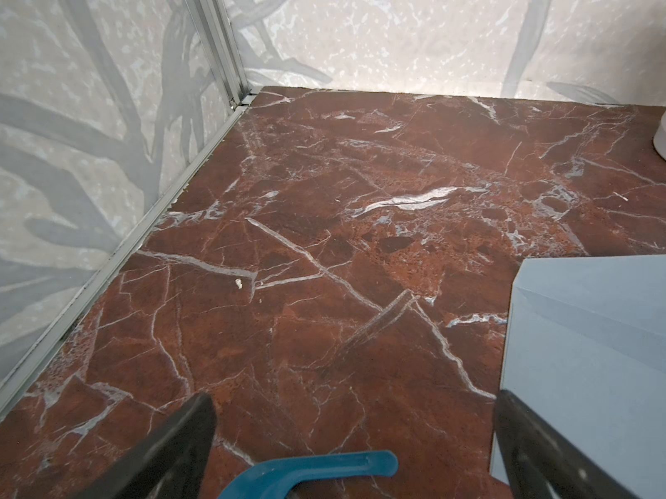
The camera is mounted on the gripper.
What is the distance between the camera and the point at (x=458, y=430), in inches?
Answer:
5.6
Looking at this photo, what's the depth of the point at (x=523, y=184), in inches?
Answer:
9.6
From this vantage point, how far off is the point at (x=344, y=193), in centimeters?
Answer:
25.8
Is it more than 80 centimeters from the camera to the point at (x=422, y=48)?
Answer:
No
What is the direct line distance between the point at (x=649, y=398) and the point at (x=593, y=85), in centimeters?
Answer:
35.9
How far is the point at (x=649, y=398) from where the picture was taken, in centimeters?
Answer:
13.8
